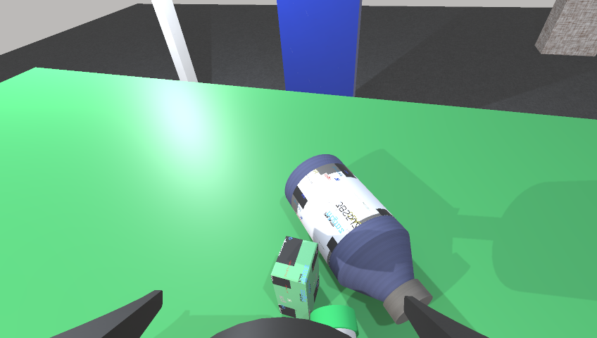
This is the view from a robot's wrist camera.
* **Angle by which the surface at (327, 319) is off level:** 16°
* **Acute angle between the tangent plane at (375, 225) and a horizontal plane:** 3°
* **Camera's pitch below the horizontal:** 42°
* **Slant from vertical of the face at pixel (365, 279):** 22°
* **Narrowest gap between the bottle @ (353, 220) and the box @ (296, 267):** 0.007 meters
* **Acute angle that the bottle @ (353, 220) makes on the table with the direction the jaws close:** 64°
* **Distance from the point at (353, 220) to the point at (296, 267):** 0.053 meters
